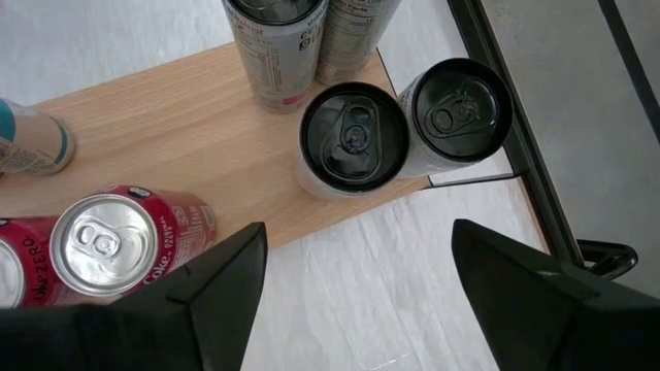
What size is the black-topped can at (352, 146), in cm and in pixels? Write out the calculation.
Physical size ≈ 5.6 cm
Opposite edges: (349, 197), (358, 82)
Size in the image = √((358 - 349)² + (197 - 82)²) = 115 px
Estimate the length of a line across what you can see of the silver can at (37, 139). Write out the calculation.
Physical size ≈ 5.0 cm
Opposite edges: (37, 110), (37, 173)
Size in the image = 173 - 110 = 63 px
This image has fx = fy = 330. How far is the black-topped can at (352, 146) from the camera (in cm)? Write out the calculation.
Depth = focal length × physical size / size in the image = 330 × 5.6 / 115 = 16.1 cm
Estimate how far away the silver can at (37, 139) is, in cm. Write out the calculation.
Depth = focal length × physical size / size in the image = 330 × 5.0 / 63 = 26.2 cm
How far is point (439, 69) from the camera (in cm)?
16.6
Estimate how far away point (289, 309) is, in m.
0.344
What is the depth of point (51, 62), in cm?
33.8
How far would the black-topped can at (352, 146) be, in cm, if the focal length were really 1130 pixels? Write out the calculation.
Depth = focal length × physical size / size in the image = 1130 × 5.6 / 115 = 55.0 cm
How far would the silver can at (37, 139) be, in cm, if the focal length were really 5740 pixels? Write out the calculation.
Depth = focal length × physical size / size in the image = 5740 × 5.0 / 63 = 455.6 cm
